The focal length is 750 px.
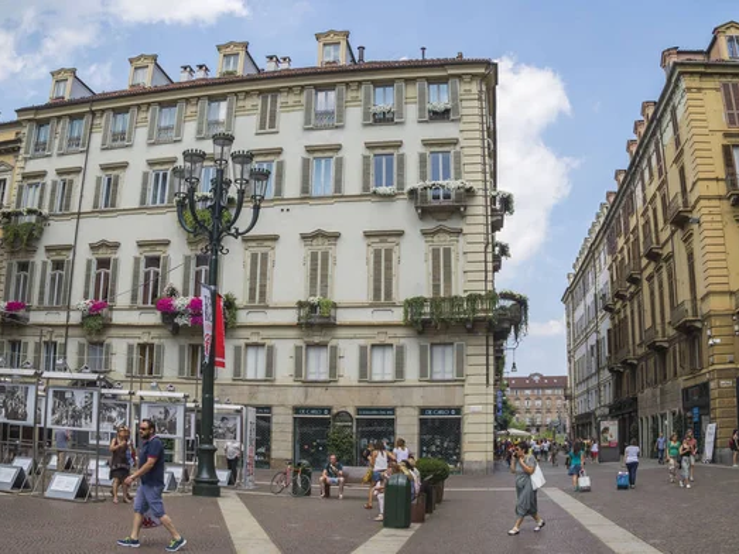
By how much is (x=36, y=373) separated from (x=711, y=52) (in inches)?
1359

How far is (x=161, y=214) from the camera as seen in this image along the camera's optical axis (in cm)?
3445

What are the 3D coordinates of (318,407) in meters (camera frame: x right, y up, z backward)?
(-2.12, -5.44, -31.05)

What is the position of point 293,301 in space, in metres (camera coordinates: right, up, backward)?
(-3.28, -1.06, -32.11)

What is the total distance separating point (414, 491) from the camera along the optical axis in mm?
13856

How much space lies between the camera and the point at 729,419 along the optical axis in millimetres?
32027

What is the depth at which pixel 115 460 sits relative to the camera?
1565 centimetres

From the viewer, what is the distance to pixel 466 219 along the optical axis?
3149 cm

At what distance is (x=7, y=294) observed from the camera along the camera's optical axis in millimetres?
36292

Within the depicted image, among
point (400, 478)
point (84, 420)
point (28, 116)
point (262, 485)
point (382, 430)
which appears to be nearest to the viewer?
point (400, 478)

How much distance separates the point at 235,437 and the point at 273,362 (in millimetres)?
8122

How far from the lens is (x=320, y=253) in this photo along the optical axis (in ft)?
105

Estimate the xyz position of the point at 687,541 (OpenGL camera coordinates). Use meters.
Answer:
(4.66, -3.88, -10.97)

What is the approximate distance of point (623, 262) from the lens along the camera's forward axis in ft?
178

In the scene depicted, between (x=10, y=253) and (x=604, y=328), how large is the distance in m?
46.8

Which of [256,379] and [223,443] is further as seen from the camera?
[256,379]

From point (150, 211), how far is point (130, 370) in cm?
739

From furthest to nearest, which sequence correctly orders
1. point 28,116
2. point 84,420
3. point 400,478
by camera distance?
point 28,116
point 84,420
point 400,478

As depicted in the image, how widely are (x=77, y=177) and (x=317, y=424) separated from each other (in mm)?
17303

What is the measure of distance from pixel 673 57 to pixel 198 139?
24.9 meters

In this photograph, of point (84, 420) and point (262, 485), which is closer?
point (84, 420)

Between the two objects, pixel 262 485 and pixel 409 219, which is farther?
pixel 409 219

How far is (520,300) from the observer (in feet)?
103
